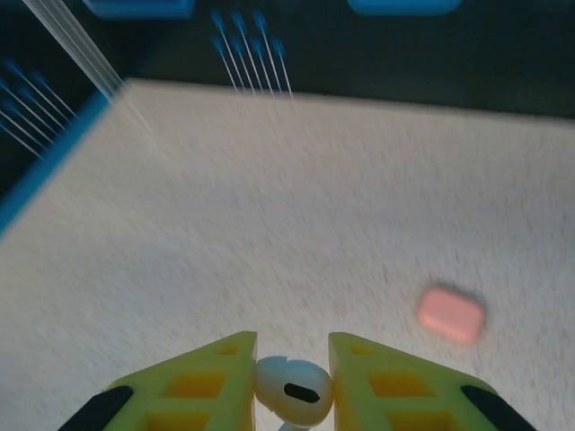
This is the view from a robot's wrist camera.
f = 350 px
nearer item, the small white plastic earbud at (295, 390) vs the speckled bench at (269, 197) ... small white plastic earbud
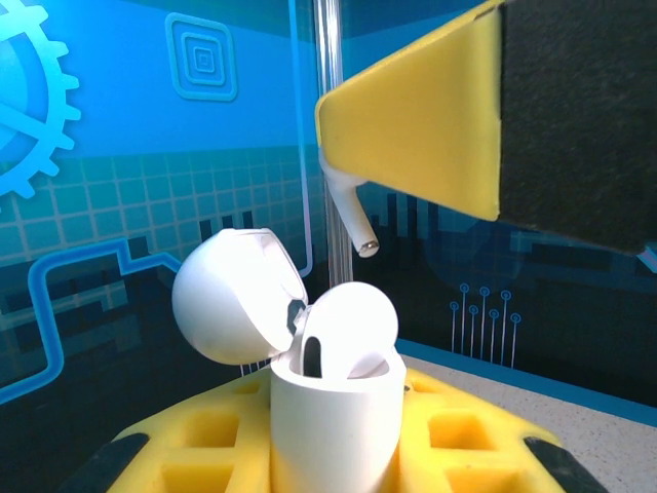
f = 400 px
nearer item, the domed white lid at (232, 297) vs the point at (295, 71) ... domed white lid at (232, 297)
